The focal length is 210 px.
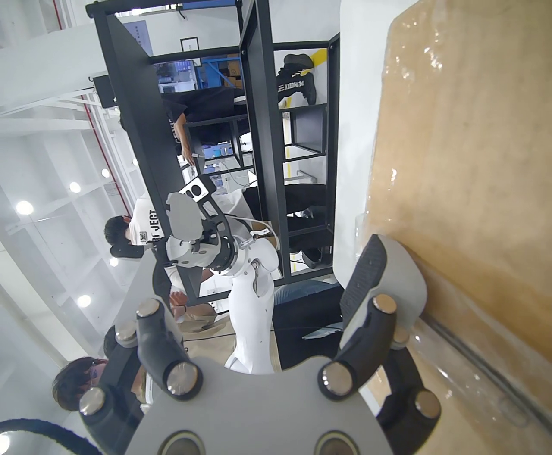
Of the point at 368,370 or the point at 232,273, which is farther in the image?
the point at 232,273

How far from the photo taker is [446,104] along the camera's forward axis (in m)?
0.069

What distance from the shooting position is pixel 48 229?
9.963 ft

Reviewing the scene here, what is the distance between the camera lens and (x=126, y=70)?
431 mm

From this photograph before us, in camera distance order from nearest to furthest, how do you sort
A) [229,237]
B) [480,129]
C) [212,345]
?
1. [480,129]
2. [229,237]
3. [212,345]

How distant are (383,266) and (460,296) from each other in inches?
1.22

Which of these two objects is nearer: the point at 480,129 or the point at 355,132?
the point at 480,129

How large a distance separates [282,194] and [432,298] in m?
0.502

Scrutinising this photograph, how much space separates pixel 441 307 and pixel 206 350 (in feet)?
2.965

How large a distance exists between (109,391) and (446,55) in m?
0.158

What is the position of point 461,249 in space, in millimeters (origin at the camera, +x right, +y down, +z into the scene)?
(72, 7, 74)

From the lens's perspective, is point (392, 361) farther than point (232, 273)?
No

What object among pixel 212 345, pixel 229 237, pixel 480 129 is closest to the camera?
pixel 480 129

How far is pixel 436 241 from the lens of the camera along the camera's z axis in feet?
0.271

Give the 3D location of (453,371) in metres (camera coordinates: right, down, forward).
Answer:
(0.078, 0.059, 0.081)

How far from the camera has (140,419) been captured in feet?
0.203

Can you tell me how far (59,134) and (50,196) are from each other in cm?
113.6

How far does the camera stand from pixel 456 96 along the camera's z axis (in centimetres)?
6.5

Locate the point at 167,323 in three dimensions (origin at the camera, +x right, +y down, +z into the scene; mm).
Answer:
(-37, 34, 75)

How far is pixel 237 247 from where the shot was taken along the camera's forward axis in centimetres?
35.5

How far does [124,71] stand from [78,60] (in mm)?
3338

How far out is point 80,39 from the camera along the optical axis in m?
2.224

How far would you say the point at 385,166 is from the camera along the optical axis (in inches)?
4.02
